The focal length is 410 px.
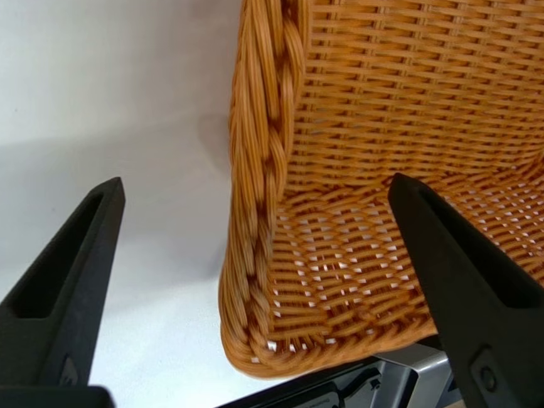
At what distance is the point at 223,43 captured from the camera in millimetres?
176

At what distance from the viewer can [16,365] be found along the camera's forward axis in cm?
6.4

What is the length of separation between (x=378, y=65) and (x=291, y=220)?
86 millimetres

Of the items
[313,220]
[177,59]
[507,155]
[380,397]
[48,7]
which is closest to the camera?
[48,7]

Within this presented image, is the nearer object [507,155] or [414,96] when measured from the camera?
[414,96]

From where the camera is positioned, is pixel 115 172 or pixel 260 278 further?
pixel 115 172

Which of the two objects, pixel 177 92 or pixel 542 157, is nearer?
pixel 177 92

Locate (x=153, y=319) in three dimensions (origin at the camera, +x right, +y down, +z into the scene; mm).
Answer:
(-72, 70, 239)

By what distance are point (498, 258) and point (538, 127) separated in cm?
21.8

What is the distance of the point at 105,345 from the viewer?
234 mm

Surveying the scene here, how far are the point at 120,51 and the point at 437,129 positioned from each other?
0.570ft

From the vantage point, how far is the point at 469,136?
0.250m

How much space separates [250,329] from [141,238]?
0.296ft

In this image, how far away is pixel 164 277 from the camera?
227 mm

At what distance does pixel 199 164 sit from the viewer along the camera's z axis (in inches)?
7.88

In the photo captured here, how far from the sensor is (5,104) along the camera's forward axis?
0.149 metres

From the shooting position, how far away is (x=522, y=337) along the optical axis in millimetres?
78

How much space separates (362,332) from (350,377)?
0.305 meters

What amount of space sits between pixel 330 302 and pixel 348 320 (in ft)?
0.035

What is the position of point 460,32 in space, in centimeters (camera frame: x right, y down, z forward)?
(9.4, -8.6, 21.4)

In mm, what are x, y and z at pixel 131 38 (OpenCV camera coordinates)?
(-57, -67, 158)

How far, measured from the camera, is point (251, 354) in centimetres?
14.9

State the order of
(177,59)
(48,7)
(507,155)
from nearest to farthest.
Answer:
(48,7), (177,59), (507,155)
